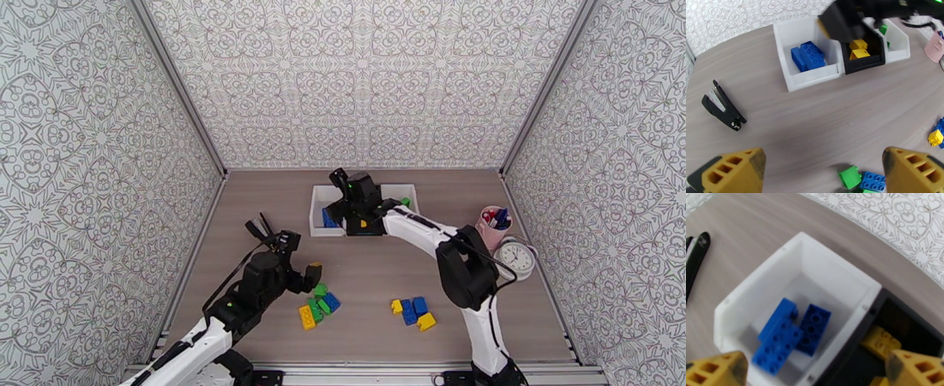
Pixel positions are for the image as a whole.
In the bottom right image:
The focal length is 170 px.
How big is the gap between the gripper tips and the black bin at (914, 315)? In inches, please. Return JSON.
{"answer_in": 5.2}
How far ahead of your fingertips is the white bin at (758, 273), counting only the way the gripper faces? In inches, please. Return JSON.
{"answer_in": 4.0}
From the wrist camera, does the white bin at (758, 273) show up left or right of the gripper? Return JSON.
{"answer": "left"}
How far do I shift left or right to line up with the blue legos at (792, 333)? In inches, please. Return JSON. Positive means left.
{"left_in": 1.3}
What is the forward (approach-axis) distance from the jaw tips to the blue legos at (792, 333)? In inches, please. Return JSON.
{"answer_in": 3.3}
